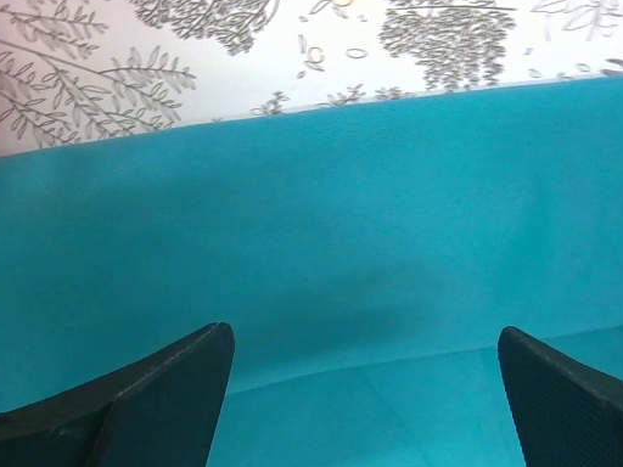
The teal cloth @ (366, 241) lies ahead of the gripper tips, along the gripper axis, by 5.8 centimetres.
